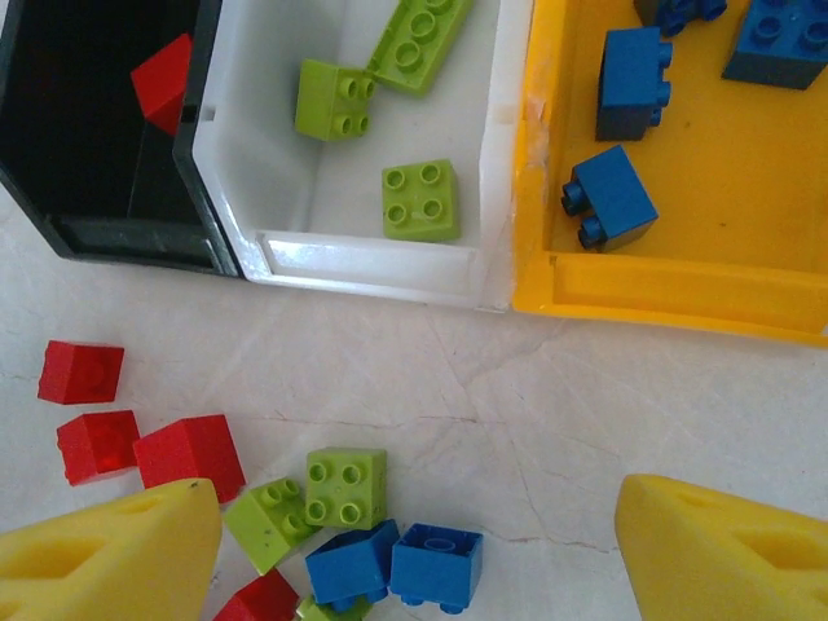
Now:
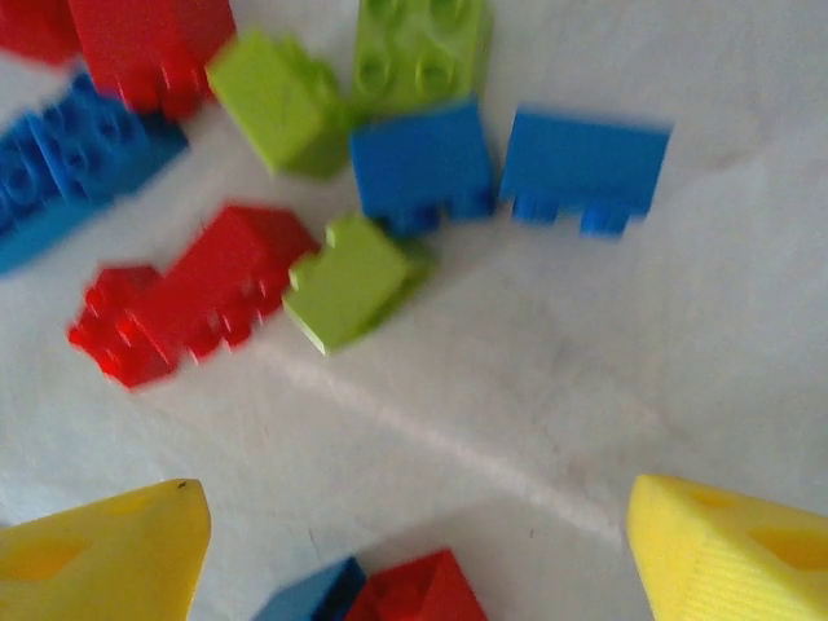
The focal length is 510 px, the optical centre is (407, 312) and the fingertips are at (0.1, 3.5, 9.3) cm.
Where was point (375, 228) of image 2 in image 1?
[325, 609]
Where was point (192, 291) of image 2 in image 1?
out of view
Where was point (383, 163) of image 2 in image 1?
[325, 574]
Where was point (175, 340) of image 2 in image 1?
out of view
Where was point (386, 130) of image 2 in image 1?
[325, 554]
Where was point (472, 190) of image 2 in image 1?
[376, 588]
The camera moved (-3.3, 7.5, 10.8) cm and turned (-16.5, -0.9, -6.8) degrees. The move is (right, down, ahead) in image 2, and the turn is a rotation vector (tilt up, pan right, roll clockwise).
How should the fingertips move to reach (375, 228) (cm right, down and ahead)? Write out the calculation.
Same point in image 1: (325, 609)
Lens distortion: small
Without the rotation = (325, 609) rotated by (16.5, 0.9, 6.8) degrees = (319, 427)
Disparity in y = 427 - 228 = 199 px
Pixels from centre = 427 - 312 = 115 px
Depth = (focal length * move down - pixels from centre * move ahead) / disparity = (510 * 7.5 - 115 * 10.8) / 199 = (3825 - 1242) / 199 = 2583 / 199 = 13.0 cm
Right of the camera = (x - centre x) * depth / focal length = (375 - 407) * 13.0 / 510 = -0.8 cm
Down from the camera = (y - centre y) * depth / focal length = (228 - 312) * 13.0 / 510 = -2.1 cm
Offset = (right, down, depth) - fingertips = (-0.8, -2.1, 13.0) - (0.1, 3.5, 9.3) = (-0.9, -5.6, 3.7) cm
Between the fingers? no
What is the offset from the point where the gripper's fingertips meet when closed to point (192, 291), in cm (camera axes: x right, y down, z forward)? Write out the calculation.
Same point in image 1: out of view, so can't triangulate
Depth: about 14.1 cm
Right of the camera = (x - centre x) * depth / focal length = (192 - 407) * 14.1 / 510 = -5.9 cm
Down from the camera = (y - centre y) * depth / focal length = (291 - 312) * 14.1 / 510 = -0.6 cm
Offset = (right, down, depth) - fingertips = (-5.9, -0.6, 14.1) - (0.1, 3.5, 9.3) = (-6.0, -4.1, 4.8) cm
Between the fingers? no
